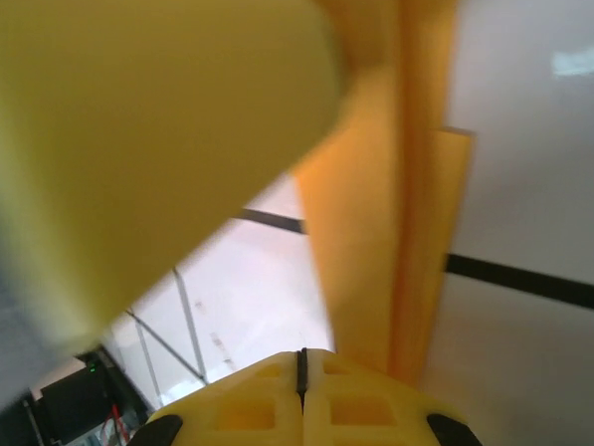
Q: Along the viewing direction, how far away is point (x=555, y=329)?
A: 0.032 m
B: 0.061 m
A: B
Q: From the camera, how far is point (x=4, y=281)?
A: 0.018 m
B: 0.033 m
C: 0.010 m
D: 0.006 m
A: B
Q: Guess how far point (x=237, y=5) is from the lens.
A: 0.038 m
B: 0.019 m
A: A
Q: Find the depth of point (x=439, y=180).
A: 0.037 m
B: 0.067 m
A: B
